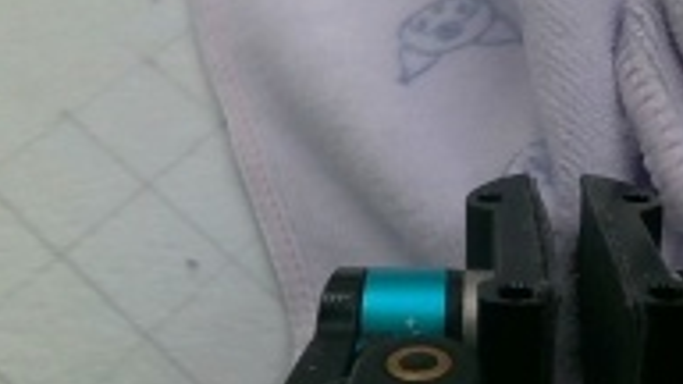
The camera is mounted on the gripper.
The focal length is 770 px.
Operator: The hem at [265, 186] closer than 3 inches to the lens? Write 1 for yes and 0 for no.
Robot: 0
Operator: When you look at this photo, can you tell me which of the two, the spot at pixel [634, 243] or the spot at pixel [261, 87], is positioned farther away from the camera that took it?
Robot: the spot at pixel [261, 87]
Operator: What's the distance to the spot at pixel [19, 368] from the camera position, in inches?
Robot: 5.5 inches
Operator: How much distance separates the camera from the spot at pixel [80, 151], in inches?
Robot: 6.4 inches
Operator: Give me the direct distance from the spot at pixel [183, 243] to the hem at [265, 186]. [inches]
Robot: 0.7 inches
